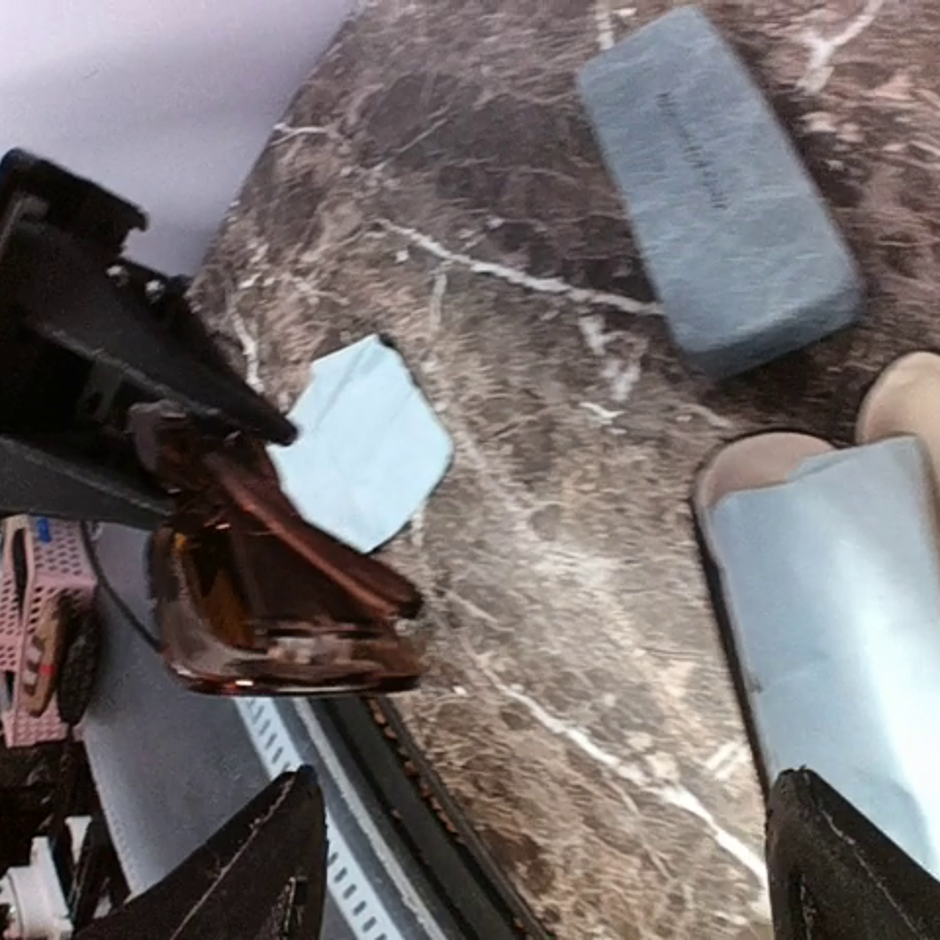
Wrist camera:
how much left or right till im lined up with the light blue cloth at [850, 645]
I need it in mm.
92 mm right
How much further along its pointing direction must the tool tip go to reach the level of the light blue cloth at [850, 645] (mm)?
~82 mm
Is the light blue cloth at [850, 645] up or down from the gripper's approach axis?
down
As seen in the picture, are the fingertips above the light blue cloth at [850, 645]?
no
